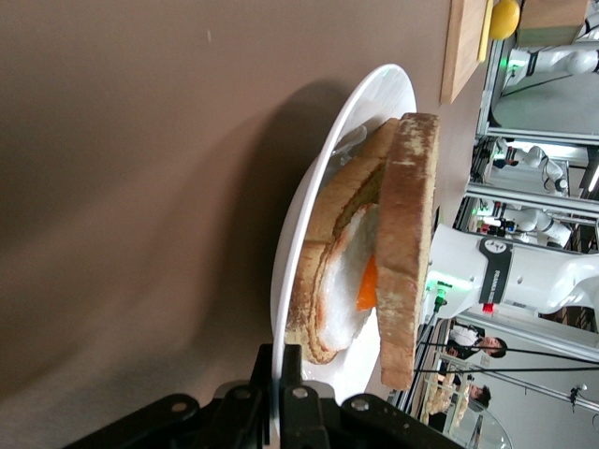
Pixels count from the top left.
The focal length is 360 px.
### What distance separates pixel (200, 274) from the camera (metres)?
About 0.149 metres.

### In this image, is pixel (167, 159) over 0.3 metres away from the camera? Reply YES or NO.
NO.

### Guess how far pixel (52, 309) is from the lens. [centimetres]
About 9.9 centimetres.

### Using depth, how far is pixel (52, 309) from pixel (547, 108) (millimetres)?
About 2502 millimetres.

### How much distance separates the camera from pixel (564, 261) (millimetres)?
About 609 millimetres.

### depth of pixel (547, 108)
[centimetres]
About 201.8 centimetres.

